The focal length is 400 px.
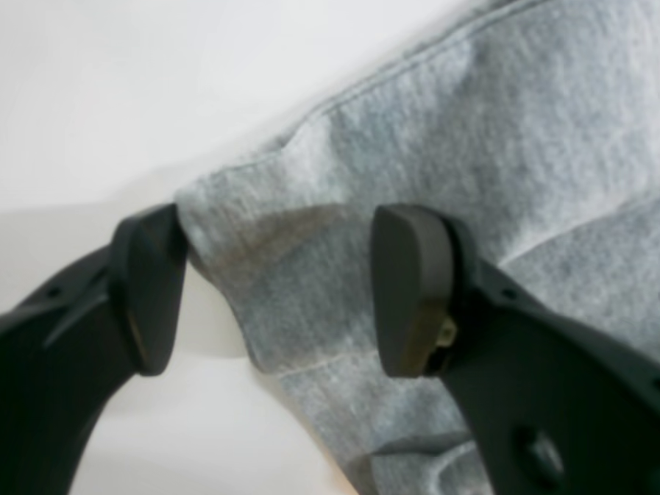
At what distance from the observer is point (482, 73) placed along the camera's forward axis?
0.350 ft

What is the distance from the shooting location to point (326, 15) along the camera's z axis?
0.108 meters

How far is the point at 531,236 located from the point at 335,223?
0.051 metres

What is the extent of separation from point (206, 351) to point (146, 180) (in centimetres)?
6.9

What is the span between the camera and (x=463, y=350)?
3.29 inches

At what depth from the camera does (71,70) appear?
0.110m

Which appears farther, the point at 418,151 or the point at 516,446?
the point at 418,151

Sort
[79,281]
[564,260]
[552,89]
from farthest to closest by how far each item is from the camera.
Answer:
[564,260]
[552,89]
[79,281]

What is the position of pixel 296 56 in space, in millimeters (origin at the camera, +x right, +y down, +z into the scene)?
(-10, -53, 112)

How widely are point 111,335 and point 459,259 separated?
0.071m

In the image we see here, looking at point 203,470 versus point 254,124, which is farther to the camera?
point 203,470

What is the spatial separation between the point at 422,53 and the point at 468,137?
0.025 meters

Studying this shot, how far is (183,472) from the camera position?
0.181 m

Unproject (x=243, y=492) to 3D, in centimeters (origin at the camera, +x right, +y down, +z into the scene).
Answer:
(-4.2, 12.0, 18.9)

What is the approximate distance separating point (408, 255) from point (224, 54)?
0.254 ft

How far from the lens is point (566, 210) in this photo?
108 mm

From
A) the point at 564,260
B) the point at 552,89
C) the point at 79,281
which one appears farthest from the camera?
the point at 564,260

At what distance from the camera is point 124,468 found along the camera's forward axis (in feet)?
0.589

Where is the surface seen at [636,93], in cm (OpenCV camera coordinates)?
(7.3, -3.7, 10.3)

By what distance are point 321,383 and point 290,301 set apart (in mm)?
45

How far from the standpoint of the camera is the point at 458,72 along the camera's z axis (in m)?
0.109

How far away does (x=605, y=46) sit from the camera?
99 mm

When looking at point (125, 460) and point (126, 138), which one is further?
point (125, 460)
